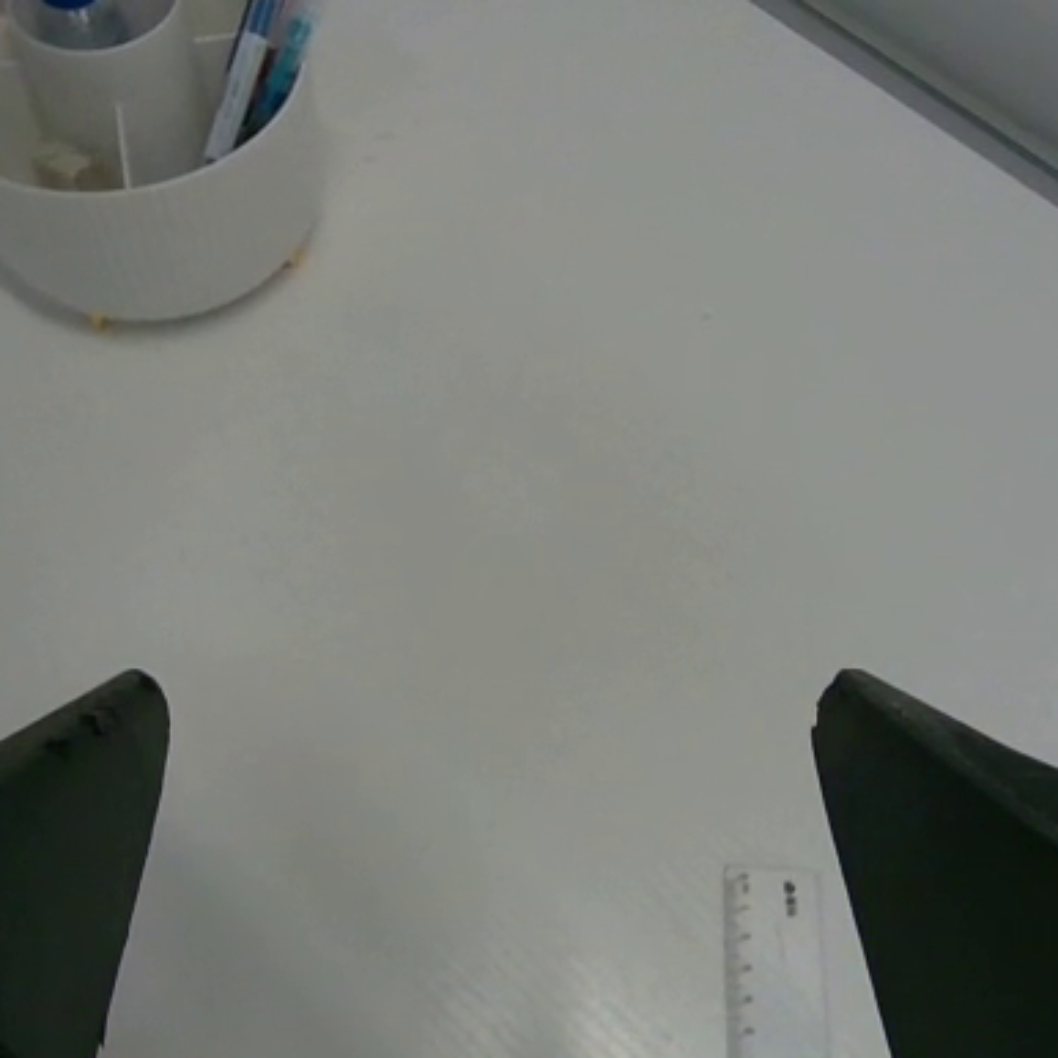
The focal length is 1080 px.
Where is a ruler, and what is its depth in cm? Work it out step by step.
Position in the image: (779, 1042)
Edges: (730, 1025), (826, 1022)
Apparent span = √((826 − 730)² + (1025 − 1022)²) = 96 px
Actual span ≈ 3.2 cm
Depth = focal length × actual span ÷ apparent span = 1080 × 3.2 ÷ 96 = 36.0 cm
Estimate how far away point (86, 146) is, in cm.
41.1
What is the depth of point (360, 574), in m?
0.418
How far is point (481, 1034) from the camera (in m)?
0.348
